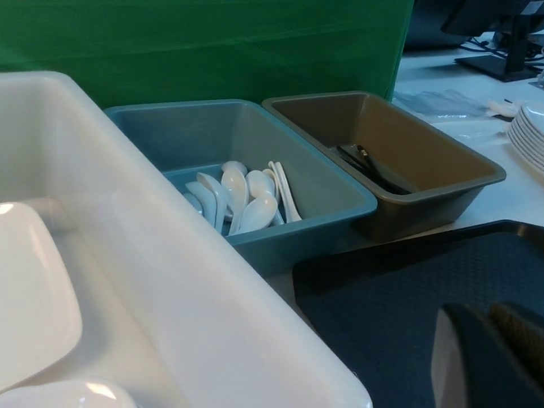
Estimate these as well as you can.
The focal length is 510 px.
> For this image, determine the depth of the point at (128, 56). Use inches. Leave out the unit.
24.0
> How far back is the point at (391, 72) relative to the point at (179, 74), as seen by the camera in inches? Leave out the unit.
8.5
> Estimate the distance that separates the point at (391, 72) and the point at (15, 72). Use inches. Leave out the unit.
23.0
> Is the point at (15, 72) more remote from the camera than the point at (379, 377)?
yes
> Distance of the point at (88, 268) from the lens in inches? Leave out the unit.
21.0
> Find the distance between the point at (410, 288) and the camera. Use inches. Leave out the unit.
23.1
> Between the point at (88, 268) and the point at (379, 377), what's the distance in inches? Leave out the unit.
12.2
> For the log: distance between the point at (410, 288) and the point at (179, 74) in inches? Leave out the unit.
15.3
